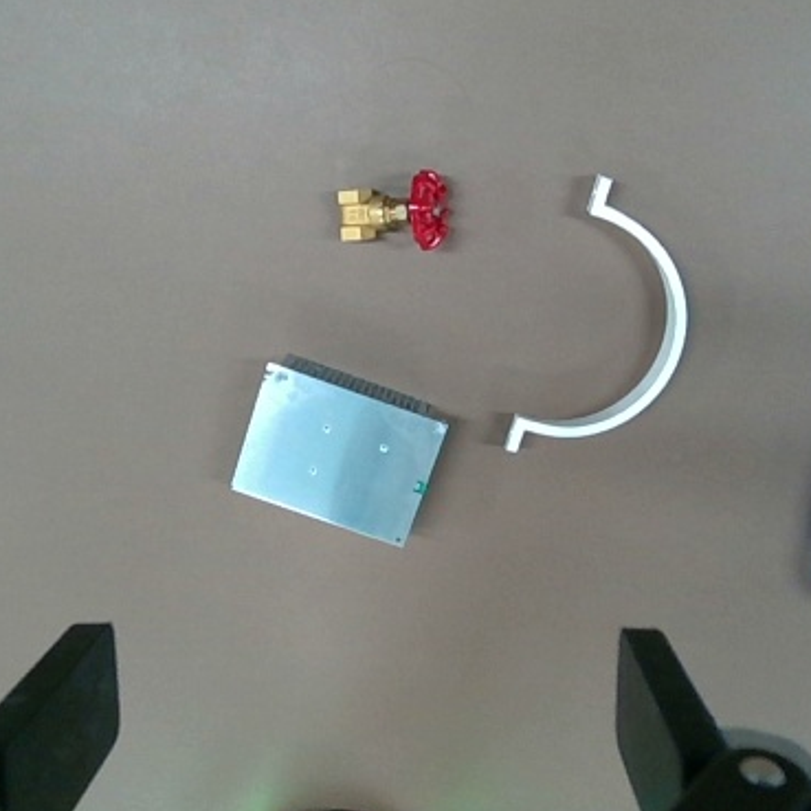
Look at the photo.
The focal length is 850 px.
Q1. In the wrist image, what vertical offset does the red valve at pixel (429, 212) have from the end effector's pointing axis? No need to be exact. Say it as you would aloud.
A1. twelve centimetres up

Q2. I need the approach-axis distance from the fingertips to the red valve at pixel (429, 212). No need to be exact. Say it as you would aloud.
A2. thirty-nine centimetres

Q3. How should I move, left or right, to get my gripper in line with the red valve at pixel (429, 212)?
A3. right

